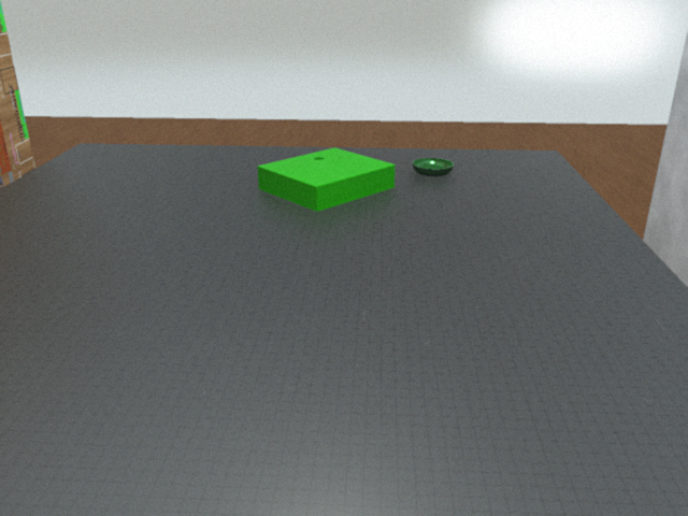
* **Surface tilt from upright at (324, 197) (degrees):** 0
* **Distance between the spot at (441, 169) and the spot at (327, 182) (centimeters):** 19.2
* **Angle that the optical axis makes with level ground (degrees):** 24
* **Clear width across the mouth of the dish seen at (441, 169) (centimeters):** 5.4
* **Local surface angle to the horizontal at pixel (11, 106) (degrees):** 90
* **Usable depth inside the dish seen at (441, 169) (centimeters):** 0.9
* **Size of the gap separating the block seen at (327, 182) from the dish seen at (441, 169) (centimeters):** 6.2
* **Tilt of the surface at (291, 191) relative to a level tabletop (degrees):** 90
